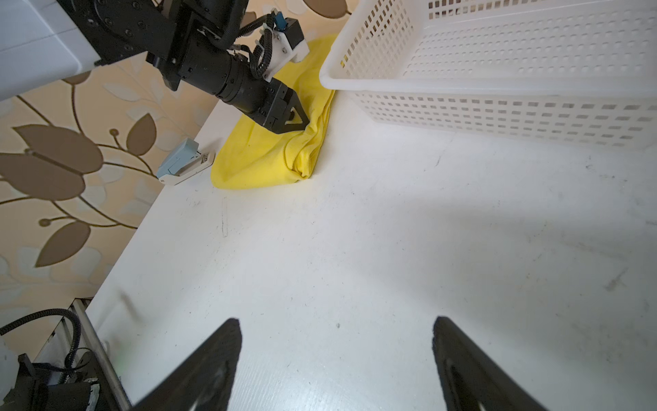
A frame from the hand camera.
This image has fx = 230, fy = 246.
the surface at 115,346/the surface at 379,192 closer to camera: The surface at 379,192
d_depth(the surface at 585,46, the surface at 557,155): 3.5 cm
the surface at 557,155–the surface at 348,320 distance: 26.2 cm
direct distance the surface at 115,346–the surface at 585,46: 81.2 cm
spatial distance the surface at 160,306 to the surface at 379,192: 42.2 cm
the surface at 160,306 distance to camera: 40.6 cm
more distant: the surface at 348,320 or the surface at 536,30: The surface at 536,30
